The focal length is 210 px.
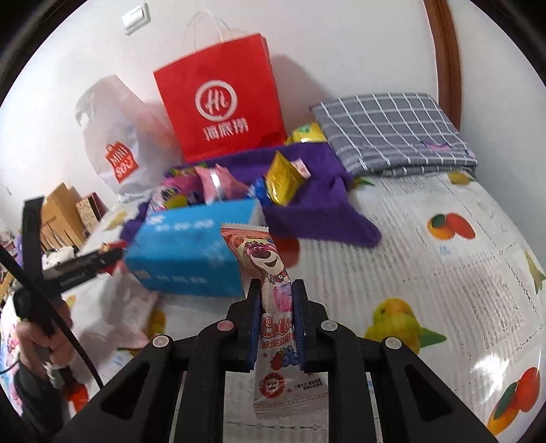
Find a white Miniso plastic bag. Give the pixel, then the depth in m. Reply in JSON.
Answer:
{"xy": [116, 142], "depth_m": 0.337}

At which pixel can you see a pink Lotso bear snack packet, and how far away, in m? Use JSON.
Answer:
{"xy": [269, 282], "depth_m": 0.110}

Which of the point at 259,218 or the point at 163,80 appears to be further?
the point at 163,80

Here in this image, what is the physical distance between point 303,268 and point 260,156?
268 millimetres

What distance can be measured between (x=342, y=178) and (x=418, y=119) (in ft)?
1.024

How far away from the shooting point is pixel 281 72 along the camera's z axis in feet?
1.291

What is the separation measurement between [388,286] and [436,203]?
0.173 metres

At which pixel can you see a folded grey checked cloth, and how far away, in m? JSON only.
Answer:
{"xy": [392, 129], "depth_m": 0.349}

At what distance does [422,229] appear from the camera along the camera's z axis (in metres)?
0.214

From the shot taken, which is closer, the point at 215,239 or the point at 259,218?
the point at 215,239

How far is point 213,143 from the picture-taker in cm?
40.2

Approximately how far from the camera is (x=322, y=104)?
1.302 ft

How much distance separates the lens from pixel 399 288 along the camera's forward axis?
0.560 feet

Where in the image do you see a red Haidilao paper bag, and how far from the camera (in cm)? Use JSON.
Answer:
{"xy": [222, 112], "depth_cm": 35.3}

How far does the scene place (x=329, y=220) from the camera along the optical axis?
0.735 feet

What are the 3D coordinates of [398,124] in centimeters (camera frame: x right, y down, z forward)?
(25.9, -22.9, 35.3)

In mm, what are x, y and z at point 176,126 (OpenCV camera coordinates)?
(-216, -224, 370)

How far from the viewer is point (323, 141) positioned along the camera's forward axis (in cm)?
36.5

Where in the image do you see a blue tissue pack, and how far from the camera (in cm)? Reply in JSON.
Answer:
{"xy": [191, 258], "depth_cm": 17.4}

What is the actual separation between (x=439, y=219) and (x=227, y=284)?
273mm

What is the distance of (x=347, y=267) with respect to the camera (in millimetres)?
203

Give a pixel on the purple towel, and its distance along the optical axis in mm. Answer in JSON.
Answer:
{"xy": [320, 214], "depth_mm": 225}

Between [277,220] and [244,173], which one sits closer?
[277,220]
